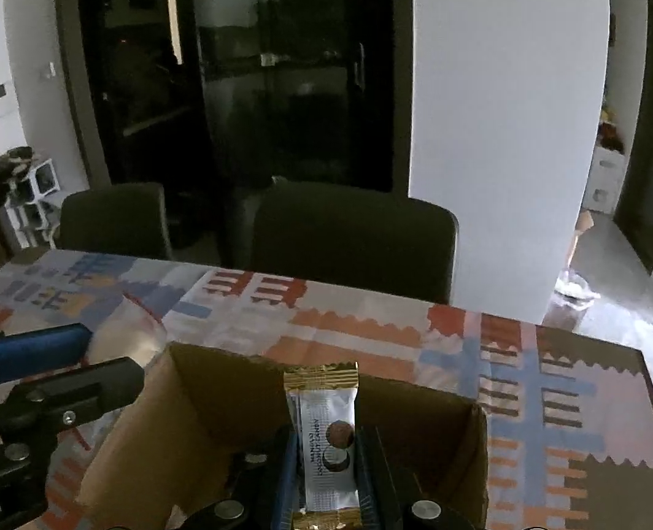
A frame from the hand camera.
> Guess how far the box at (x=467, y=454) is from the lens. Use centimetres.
21.0 centimeters
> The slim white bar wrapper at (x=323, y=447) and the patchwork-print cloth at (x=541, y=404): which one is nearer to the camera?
the slim white bar wrapper
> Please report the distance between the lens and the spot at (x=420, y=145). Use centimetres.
115.9 centimeters
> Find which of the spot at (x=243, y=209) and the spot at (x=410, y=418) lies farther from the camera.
the spot at (x=243, y=209)
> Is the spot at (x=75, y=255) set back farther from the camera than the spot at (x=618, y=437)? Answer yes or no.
yes
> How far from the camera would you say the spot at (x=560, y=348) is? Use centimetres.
44.9 centimeters
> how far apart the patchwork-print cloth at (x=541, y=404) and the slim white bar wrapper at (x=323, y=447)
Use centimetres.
38.4 centimeters
